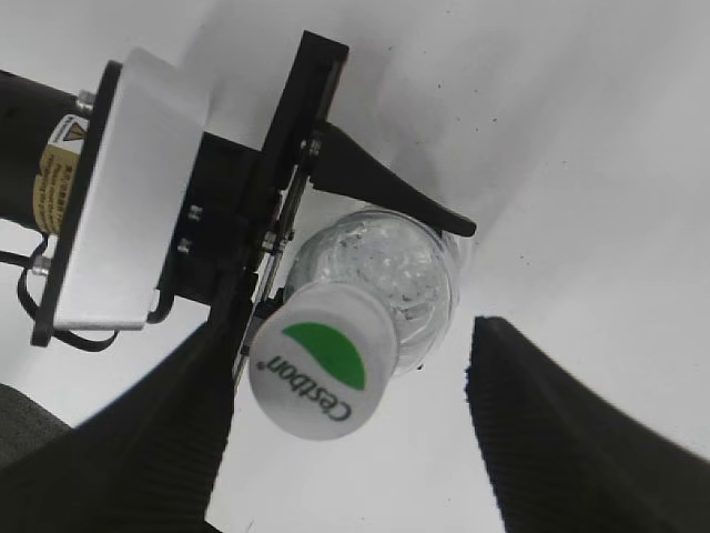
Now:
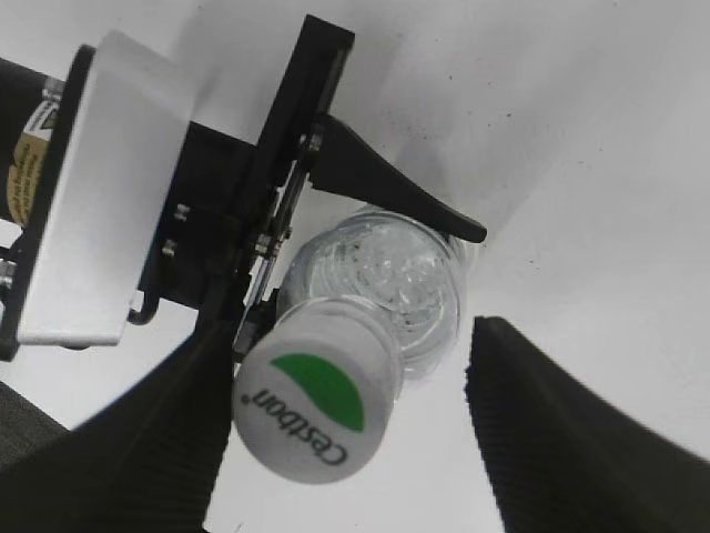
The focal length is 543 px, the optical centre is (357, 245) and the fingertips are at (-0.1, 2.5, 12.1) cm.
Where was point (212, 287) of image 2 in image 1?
[223, 282]
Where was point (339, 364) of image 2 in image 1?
[344, 331]
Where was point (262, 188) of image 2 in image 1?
[267, 190]
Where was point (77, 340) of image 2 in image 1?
[106, 324]
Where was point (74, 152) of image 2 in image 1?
[105, 157]
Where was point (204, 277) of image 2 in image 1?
[216, 272]
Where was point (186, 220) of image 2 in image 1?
[199, 220]
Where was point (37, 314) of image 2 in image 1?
[72, 301]
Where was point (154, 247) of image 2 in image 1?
[173, 244]
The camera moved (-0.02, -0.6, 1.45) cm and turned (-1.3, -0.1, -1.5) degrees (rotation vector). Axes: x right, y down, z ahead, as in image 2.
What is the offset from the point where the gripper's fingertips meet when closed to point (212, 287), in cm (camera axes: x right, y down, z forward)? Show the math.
Match in image 1: (223, 282)
Lens distortion: small
Without the rotation = (223, 282) rotated by (1.3, 0.1, 1.5) degrees = (223, 266)
Disparity in y = 266 - 287 = -21 px
Pixels from centre = 266 - 245 = 21 px
Depth = (focal length * move down - pixels from centre * move ahead) / disparity = (543 * (-0.6) - 21 * 1.45) / (-21) = (-325.8 - 30.45) / (-21) = -356.25 / (-21) = 17.0 cm
Right of the camera = (x - centre x) * depth / focal length = (212 - 357) * 17.0 / 543 = -4.5 cm
Down from the camera = (y - centre y) * depth / focal length = (287 - 245) * 17.0 / 543 = 1.3 cm
Offset = (right, down, depth) - fingertips = (-4.5, 1.3, 17.0) - (-0.1, 2.5, 12.1) = (-4.4, -1.2, 4.9) cm
Is that point where the fingertips would close? no
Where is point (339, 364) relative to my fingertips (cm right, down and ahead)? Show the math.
Match in image 1: (344, 331)
Lens distortion: small
Without the rotation = (344, 331) rotated by (1.3, 0.1, 1.5) degrees = (343, 318)
Disparity in y = 318 - 364 = -46 px
Pixels from centre = 318 - 245 = 73 px
Depth = (focal length * move down - pixels from centre * move ahead) / disparity = (543 * (-0.6) - 73 * 1.45) / (-46) = (-325.8 - 105.85) / (-46) = -431.65 / (-46) = 9.4 cm
Right of the camera = (x - centre x) * depth / focal length = (339 - 357) * 9.4 / 543 = -0.3 cm
Down from the camera = (y - centre y) * depth / focal length = (364 - 245) * 9.4 / 543 = 2.1 cm
Offset = (right, down, depth) - fingertips = (-0.3, 2.1, 9.4) - (-0.1, 2.5, 12.1) = (-0.2, -0.4, -2.7) cm
Is that point where the fingertips would close? maybe
